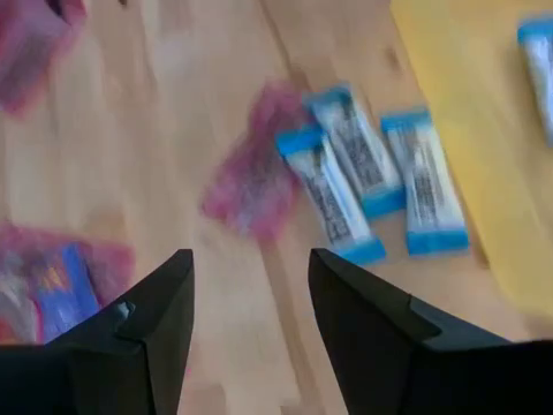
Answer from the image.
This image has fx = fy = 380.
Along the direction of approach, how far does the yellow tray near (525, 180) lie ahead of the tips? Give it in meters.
0.123 m
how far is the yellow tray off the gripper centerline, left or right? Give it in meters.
0.173 m to the right
